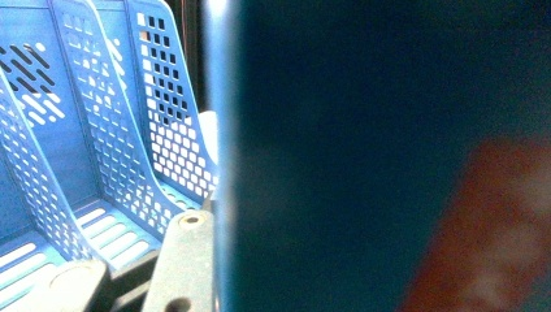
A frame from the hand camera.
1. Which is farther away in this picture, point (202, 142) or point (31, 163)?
Point (202, 142) is farther.
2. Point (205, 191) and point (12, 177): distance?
About 215 millimetres.
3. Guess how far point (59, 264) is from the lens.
Close to 314 millimetres.
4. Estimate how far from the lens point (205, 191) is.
409 millimetres or so.
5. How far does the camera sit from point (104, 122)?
I'd say 325 millimetres.
